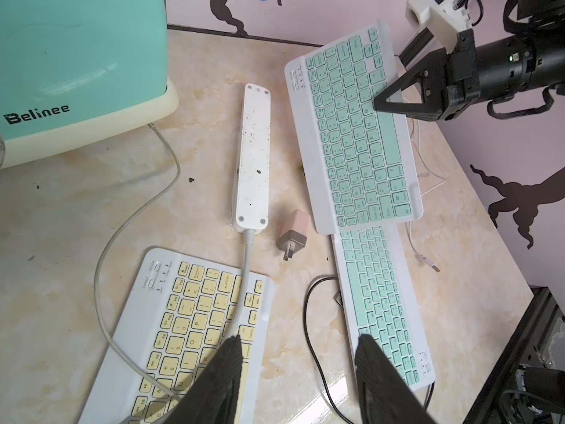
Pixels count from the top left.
What's the camera depth reading for the pink charger?
(1) 310 mm
(2) 519 mm
(3) 111 mm
(4) 185 mm
-> 1
Sideways adjustment for the pink charger (millimeters)? A rough figure will do.
-> Left 3 mm.
